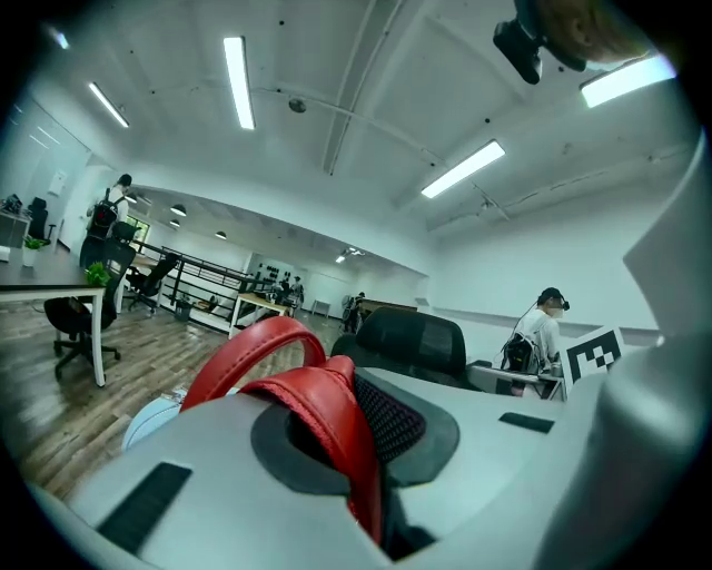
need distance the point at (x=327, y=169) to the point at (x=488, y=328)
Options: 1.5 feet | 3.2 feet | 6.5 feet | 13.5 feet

13.5 feet

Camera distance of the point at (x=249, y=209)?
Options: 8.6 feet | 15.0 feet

8.6 feet

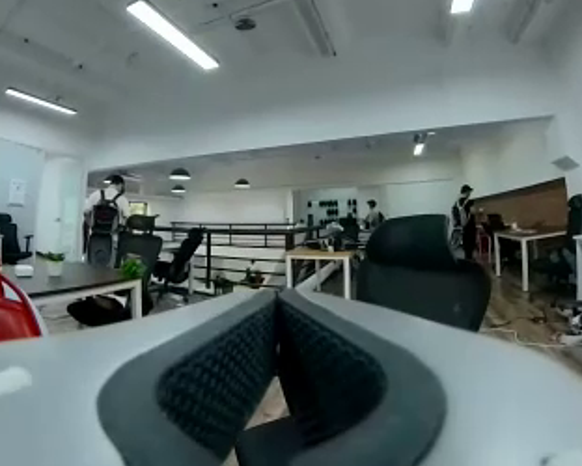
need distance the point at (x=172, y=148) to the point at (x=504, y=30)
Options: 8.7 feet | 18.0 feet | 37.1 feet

18.0 feet

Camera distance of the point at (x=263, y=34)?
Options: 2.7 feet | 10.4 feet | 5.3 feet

10.4 feet

